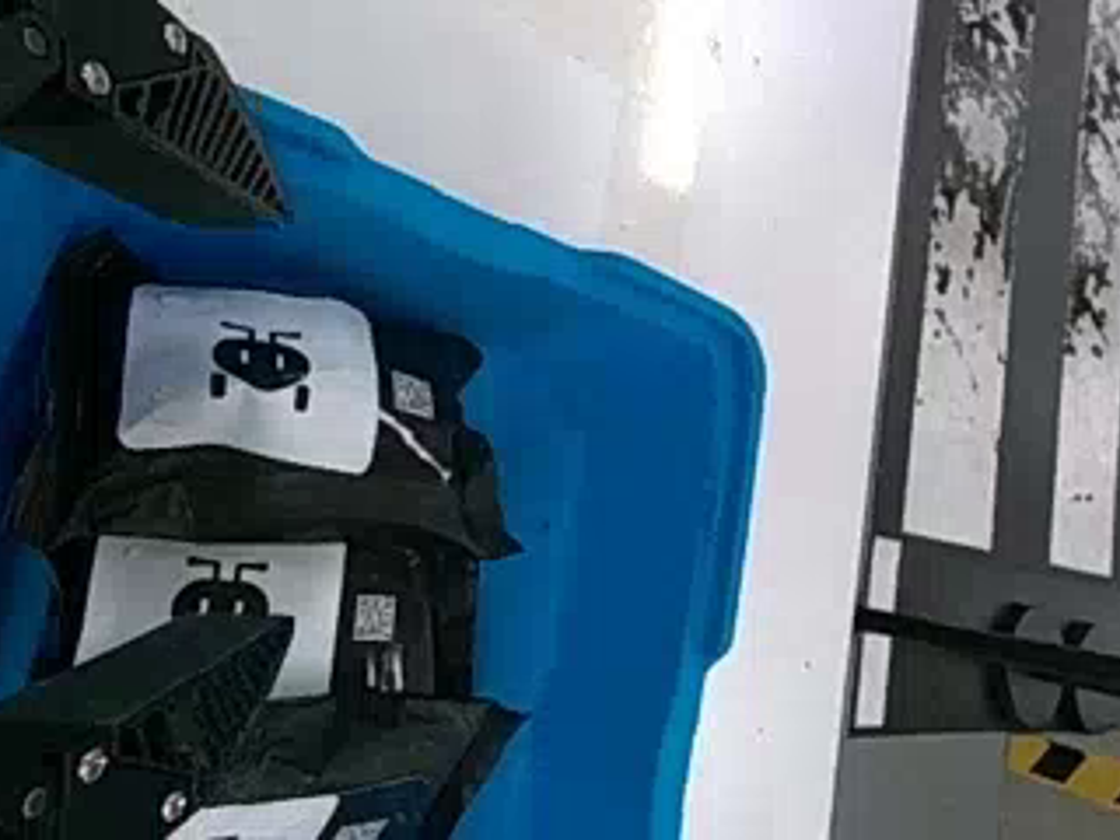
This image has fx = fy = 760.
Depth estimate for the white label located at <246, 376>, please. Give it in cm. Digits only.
20.0
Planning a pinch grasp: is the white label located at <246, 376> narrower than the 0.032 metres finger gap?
No
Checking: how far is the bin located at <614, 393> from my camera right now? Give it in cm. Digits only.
30.2
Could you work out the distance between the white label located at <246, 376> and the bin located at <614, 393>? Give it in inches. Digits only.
5.7
